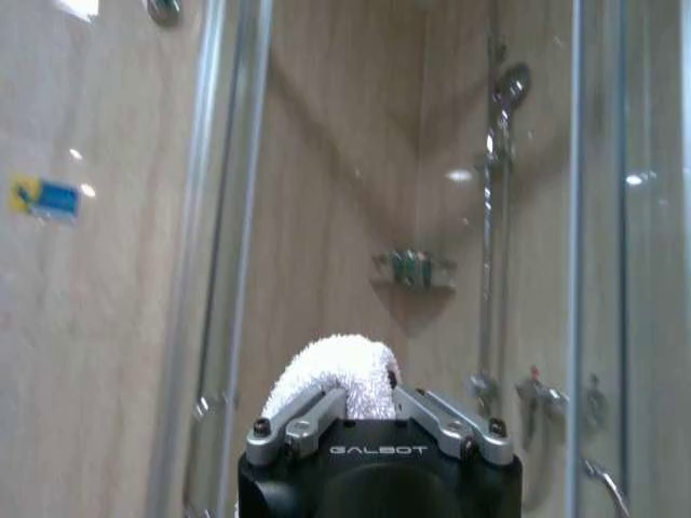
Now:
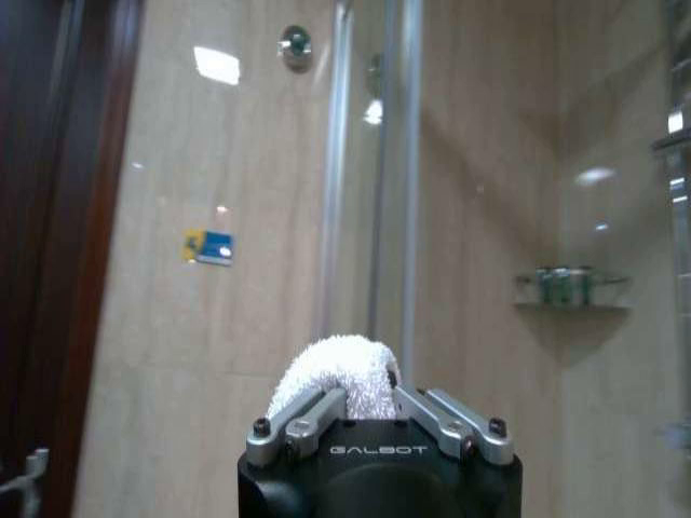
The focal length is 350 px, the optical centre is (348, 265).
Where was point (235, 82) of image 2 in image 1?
[88, 20]
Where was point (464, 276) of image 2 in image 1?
[328, 253]
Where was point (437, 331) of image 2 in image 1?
[300, 301]
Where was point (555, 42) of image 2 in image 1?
[422, 53]
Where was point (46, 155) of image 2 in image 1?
out of view
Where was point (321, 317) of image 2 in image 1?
[180, 282]
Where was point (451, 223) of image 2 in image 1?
[319, 203]
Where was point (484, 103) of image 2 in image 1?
[357, 95]
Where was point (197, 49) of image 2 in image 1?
out of view
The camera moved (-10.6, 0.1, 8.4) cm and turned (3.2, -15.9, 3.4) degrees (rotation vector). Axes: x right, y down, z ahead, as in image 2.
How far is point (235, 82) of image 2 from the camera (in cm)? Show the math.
In image 1: (88, 20)
Lens distortion: small, but non-square pixels can throw off triangulation
Depth by eye ~ 99.7 cm
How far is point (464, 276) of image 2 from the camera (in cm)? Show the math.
In image 1: (328, 253)
Lens distortion: small
With the camera's turn undone = (328, 253) rotated by (-3.2, 15.9, -3.4) degrees = (426, 271)
Shift in x = 426 - 464 = -38 px
Pixels from centre = 426 - 348 = 78 px
Depth = (focal length * move right - pixels from centre * move ahead) / shift = (350 * (-10.6) - 78 * 8.4) / (-38) = (-3710 - 655.2) / (-38) = -4365.2 / (-38) = 114.9 cm
